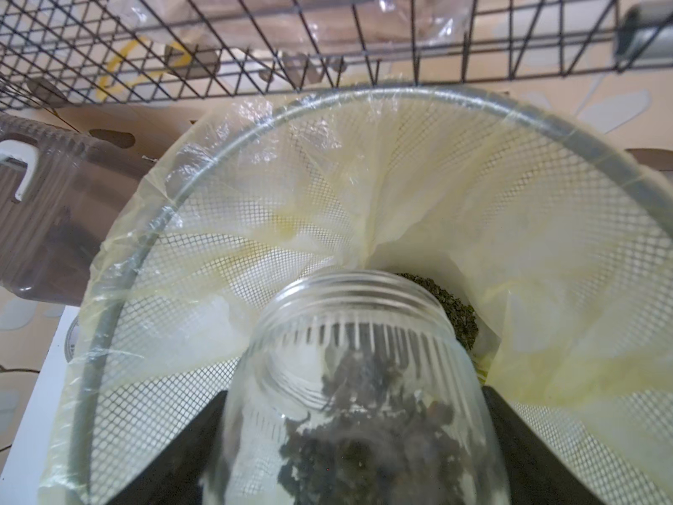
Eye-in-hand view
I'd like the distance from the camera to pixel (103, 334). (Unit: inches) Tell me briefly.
Estimated at 6.2 inches.
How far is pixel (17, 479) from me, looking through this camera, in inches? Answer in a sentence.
It's roughly 20.2 inches from the lens.
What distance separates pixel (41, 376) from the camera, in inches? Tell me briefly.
22.0 inches from the camera.
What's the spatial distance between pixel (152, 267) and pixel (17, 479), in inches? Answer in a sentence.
I get 25.7 inches.
